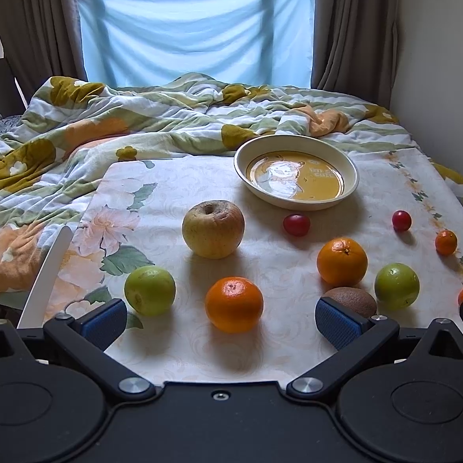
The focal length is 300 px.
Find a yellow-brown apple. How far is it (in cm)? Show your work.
Location: (213, 226)
Edges: (182, 229), (244, 229)
Size in the image = 244 - 182 = 62 px
Physical size ≈ 6.8 cm
Distance = focal length * physical size / size in the image = 300 * 6.8 / 62 = 32.9 cm
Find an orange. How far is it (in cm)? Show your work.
Location: (233, 300)
Edges: (205, 304), (263, 304)
Size in the image = 263 - 205 = 58 px
Physical size ≈ 5.4 cm
Distance = focal length * physical size / size in the image = 300 * 5.4 / 58 = 27.9 cm
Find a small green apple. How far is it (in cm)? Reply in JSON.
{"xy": [149, 286], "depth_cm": 27.0}
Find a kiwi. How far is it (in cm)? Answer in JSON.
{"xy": [355, 299], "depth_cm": 25.7}
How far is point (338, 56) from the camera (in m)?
1.209
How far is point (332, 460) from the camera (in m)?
0.038
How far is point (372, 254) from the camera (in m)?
0.344
